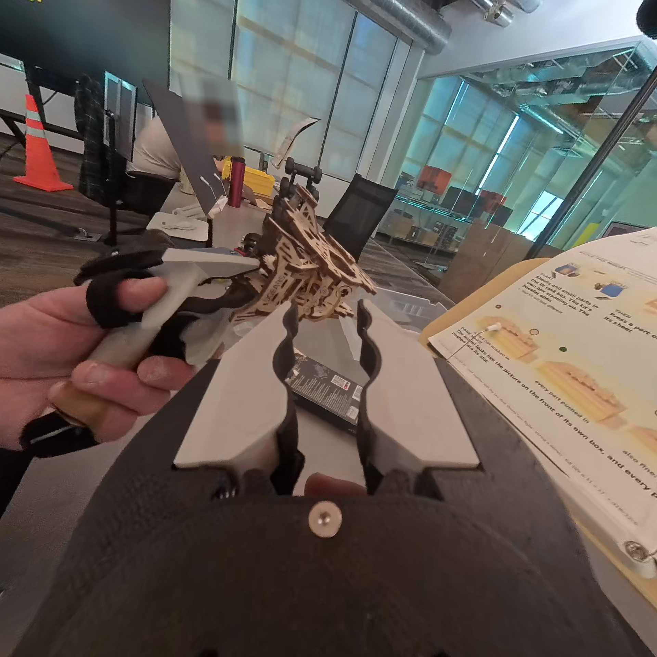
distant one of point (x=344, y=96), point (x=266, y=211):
point (x=344, y=96)
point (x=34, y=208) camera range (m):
2.2
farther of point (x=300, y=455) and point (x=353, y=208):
point (x=353, y=208)
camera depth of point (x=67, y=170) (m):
3.2
